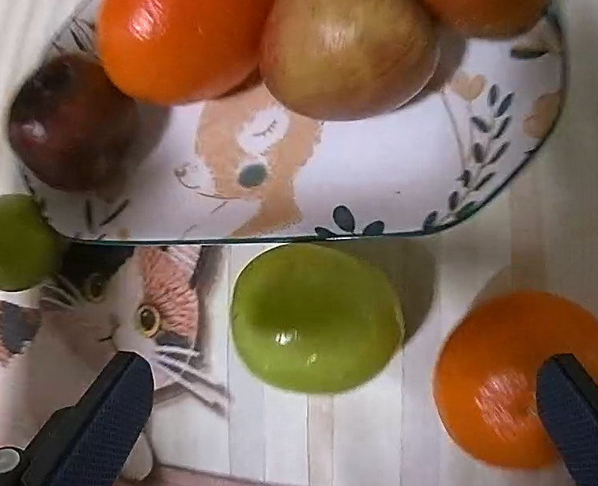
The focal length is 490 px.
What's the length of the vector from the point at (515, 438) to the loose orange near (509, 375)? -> As the crow flies, the point at (515, 438) to the loose orange near (509, 375) is 22 mm.
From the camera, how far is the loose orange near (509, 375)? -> The loose orange near (509, 375) lies at roughly 134 mm from the camera.
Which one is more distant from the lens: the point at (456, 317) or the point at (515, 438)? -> Of the two, the point at (456, 317) and the point at (515, 438), the farther is the point at (456, 317).
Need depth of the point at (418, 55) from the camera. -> From the viewpoint of this photo, the point at (418, 55) is 149 mm away.
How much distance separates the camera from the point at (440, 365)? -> The point at (440, 365) appears at a camera distance of 155 mm.
